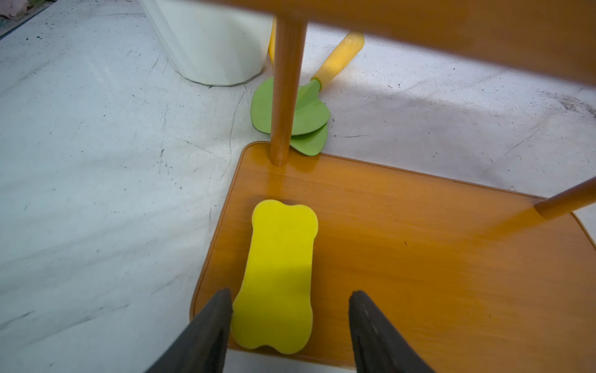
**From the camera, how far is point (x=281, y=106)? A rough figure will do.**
13 cm

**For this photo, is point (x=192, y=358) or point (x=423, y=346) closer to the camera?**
Point (x=192, y=358)

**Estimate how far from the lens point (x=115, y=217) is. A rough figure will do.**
14 cm

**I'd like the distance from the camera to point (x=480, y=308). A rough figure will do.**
13 cm

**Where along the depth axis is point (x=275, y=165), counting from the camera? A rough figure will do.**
17 cm

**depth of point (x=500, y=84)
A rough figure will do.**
32 cm

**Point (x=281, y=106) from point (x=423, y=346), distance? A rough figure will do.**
16 cm

